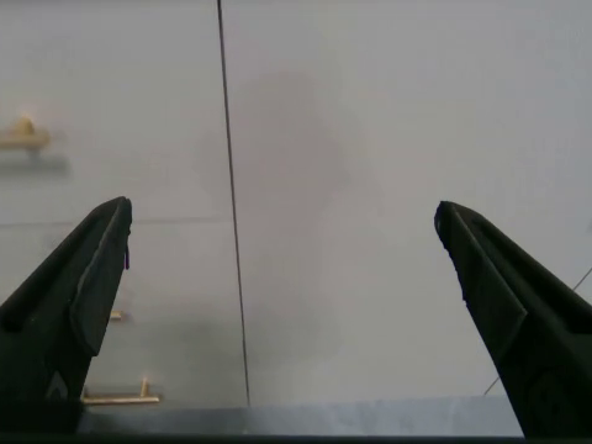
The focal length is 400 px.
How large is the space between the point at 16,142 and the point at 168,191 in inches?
4.45

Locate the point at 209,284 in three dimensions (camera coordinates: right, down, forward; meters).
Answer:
(-0.093, 0.066, 0.421)

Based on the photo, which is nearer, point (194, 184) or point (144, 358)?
point (194, 184)

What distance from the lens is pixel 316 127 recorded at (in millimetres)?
292

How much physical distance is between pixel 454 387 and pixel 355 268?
0.465 metres

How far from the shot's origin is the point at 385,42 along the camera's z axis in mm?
250

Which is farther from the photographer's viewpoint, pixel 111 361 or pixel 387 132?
pixel 111 361

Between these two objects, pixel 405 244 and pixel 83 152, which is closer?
pixel 83 152

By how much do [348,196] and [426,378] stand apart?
482 mm

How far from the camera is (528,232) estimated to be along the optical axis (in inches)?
16.44

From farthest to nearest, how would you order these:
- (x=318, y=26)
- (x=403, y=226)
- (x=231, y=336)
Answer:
(x=231, y=336) → (x=403, y=226) → (x=318, y=26)

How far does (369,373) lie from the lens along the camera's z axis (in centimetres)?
64.4

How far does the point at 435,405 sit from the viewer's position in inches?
31.38

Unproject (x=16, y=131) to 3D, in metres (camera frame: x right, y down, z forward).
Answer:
(-0.198, -0.064, 0.265)

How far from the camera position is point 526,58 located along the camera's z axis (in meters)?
0.272

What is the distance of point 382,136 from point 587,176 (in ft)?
0.638

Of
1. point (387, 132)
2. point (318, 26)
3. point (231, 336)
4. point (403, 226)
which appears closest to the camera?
point (318, 26)

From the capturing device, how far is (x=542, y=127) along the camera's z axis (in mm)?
318

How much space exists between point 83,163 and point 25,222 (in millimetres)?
94

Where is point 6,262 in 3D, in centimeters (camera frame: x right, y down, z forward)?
(-28.0, 3.9, 36.2)

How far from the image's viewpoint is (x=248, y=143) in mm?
297

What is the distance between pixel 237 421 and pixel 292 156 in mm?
624

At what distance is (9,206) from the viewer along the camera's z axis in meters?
0.313
